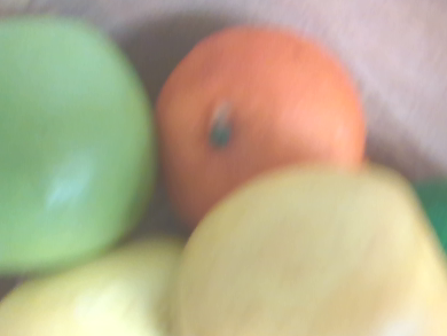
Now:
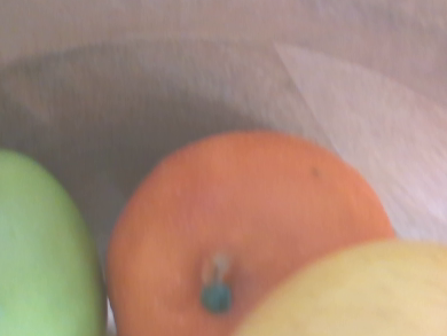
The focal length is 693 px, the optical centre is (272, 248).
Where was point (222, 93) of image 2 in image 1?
out of view
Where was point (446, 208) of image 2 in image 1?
[418, 65]
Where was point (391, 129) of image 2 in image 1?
[372, 8]
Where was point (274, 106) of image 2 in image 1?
[286, 0]
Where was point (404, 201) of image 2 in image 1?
[387, 63]
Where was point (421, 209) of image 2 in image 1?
[400, 68]
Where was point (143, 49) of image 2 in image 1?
out of view
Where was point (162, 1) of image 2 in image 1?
out of view
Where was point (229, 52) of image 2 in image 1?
out of view
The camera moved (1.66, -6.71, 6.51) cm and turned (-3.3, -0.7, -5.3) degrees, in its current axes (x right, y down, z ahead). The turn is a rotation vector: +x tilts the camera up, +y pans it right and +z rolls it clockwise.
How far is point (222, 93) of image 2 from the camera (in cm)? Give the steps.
In image 1: out of view, so can't triangulate
Depth by eye ≈ 18.8 cm
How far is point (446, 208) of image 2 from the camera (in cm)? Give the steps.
In image 1: (418, 65)
Lens distortion: small
Corrected for the turn = (418, 65) rotated by (3.3, 0.7, 5.3) degrees = (448, 36)
Parallax in y = 36 - 208 = -172 px
Pixels from centre = 36 - 248 = -212 px
Depth = (focal length · move down - pixels from centre · move ahead) / parallax = (693 · (-6.71) - (-212) · 6.51) / (-172) = (-4650.03 - (-1380.12)) / (-172) = -3269.91 / (-172) = 19.0 cm
